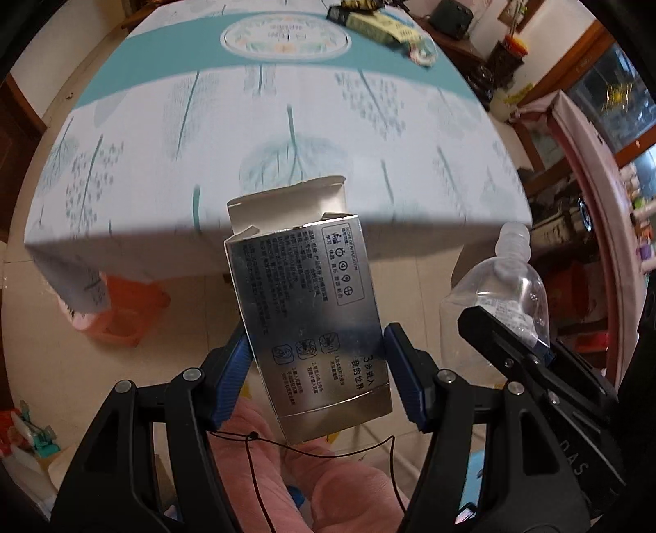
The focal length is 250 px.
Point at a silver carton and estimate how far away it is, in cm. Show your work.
Location: (301, 282)
Edges: (250, 343), (378, 316)
Apparent size = sqrt((378 - 250)^2 + (343 - 316)^2) = 131 px
True size ≈ 5.9 cm
Distance from the camera = focal length * true size / apparent size = 250 * 5.9 / 131 = 11.3 cm
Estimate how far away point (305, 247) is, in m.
0.111
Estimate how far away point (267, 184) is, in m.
0.177
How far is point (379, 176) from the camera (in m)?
0.198
